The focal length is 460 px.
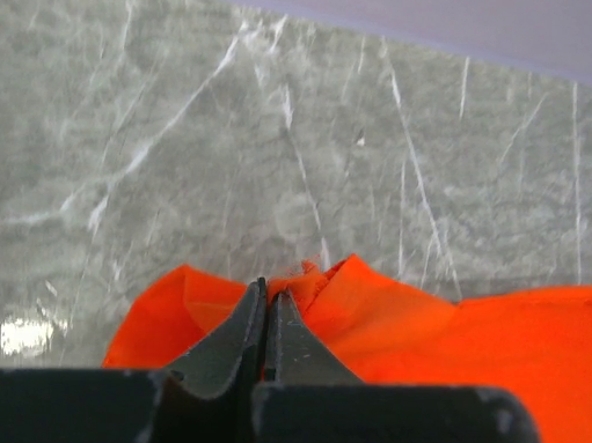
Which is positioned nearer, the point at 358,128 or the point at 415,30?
the point at 358,128

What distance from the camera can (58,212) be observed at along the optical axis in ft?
0.78

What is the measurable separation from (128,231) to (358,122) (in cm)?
18.3

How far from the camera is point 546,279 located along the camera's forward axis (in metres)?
0.39

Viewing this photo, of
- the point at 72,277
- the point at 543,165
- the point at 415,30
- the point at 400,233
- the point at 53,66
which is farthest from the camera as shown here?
the point at 543,165

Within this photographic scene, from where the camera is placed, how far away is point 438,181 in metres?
0.36

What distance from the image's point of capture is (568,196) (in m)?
0.43

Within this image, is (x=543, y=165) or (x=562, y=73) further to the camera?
(x=562, y=73)

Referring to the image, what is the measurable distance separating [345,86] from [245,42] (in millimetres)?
80

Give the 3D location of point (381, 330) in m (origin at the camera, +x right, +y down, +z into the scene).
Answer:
(0.055, 0.070, 0.288)

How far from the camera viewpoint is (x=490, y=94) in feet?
1.35

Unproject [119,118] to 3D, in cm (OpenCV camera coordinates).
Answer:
(-10.3, -6.0, 26.5)

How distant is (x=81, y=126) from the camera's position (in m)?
0.25

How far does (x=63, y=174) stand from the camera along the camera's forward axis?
244mm

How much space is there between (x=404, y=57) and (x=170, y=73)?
194 millimetres

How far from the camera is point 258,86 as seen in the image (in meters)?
0.31

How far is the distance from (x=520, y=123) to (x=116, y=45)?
34.7 centimetres

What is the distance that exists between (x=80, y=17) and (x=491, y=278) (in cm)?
34.1

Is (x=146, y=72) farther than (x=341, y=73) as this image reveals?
No

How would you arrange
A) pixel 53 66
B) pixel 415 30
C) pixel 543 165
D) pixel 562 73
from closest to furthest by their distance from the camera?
pixel 53 66 → pixel 415 30 → pixel 543 165 → pixel 562 73

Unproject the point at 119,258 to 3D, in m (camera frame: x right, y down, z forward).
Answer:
(-0.097, 0.020, 0.246)

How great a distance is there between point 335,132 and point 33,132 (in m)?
0.19

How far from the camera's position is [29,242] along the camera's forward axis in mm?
230
